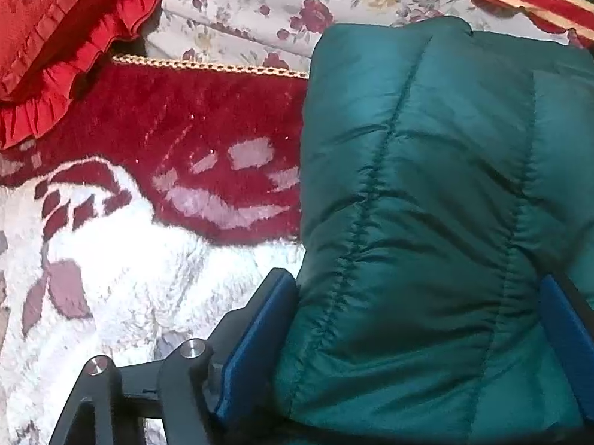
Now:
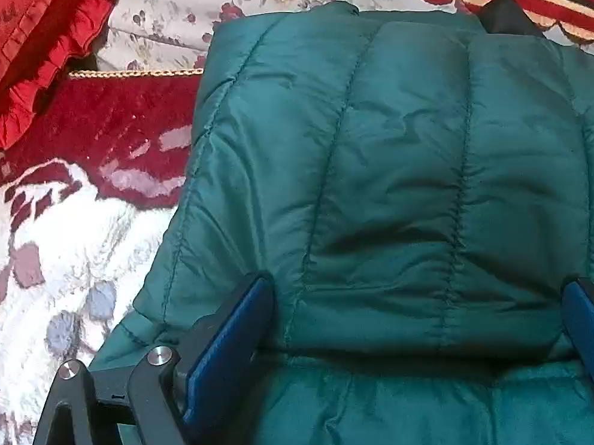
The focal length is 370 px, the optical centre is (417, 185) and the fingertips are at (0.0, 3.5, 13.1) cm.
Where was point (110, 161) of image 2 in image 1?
[166, 172]
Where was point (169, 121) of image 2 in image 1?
[239, 129]
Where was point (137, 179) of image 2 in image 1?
[207, 205]
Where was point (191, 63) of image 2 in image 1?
[261, 60]
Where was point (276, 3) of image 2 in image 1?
[371, 6]
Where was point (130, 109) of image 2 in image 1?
[188, 108]
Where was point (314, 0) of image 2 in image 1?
[416, 9]
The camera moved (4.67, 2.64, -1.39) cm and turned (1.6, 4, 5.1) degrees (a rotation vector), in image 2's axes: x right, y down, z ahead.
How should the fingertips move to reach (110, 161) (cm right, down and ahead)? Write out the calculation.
Same point in image 1: (166, 172)
Lens distortion: too large to triangulate
Depth by eye ≈ 18.4 cm
Right of the camera ≈ -20.6 cm
Down from the camera ≈ -1.6 cm
Offset = (right, down, depth) - fingertips = (-20.6, -1.6, 18.4) - (0.0, 3.5, 13.1) = (-20.6, -5.1, 5.3) cm
If I closed now, would that point be between the fingertips? no
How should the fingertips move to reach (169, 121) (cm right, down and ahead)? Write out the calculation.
Same point in image 1: (239, 129)
Lens distortion: too large to triangulate
Depth by eye ≈ 21.2 cm
Right of the camera ≈ -17.2 cm
Down from the camera ≈ -4.5 cm
Offset = (right, down, depth) - fingertips = (-17.2, -4.5, 21.2) - (0.0, 3.5, 13.1) = (-17.2, -8.0, 8.1) cm
If I closed now, would that point be between the fingertips? no
